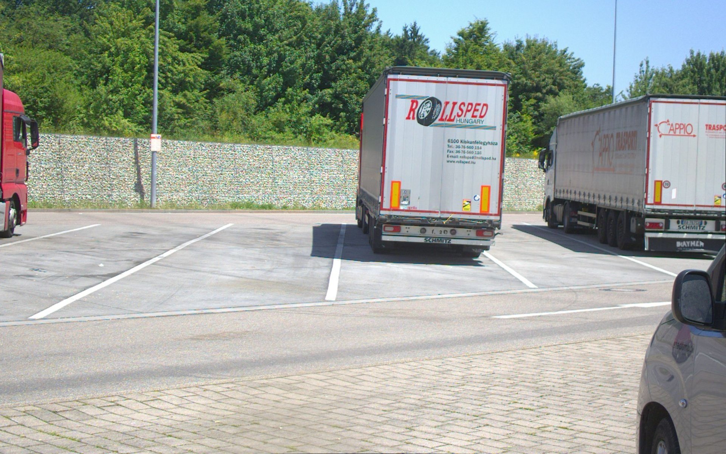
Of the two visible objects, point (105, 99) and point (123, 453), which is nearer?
point (123, 453)

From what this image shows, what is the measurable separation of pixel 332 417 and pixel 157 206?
129 ft

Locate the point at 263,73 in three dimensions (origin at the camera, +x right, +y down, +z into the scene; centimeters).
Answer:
(-425, -647, 5656)

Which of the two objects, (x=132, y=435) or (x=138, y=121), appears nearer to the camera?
(x=132, y=435)

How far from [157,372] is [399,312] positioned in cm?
683

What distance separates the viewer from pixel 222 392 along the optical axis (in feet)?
29.1

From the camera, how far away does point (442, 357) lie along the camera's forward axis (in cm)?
1208

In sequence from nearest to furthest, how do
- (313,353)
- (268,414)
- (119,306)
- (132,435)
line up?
(132,435) → (268,414) → (313,353) → (119,306)

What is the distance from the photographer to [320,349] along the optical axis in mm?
12622

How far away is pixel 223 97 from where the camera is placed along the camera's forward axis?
55866 mm

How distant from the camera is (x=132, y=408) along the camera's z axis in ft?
26.9

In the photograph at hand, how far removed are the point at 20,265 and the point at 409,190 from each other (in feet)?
26.7

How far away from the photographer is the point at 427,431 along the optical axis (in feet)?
25.7

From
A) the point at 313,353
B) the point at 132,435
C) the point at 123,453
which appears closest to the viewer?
the point at 123,453

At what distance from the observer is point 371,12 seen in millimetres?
61543

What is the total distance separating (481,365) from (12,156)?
65.7 ft

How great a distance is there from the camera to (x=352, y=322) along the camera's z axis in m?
15.6

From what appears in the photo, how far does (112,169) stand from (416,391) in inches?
1545

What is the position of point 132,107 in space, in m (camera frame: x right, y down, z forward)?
(-8.94, -4.45, 50.67)

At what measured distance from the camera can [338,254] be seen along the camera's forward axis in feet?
92.2

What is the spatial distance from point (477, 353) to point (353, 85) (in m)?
46.9

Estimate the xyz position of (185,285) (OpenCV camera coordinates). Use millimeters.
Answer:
(-2733, 977, 20277)
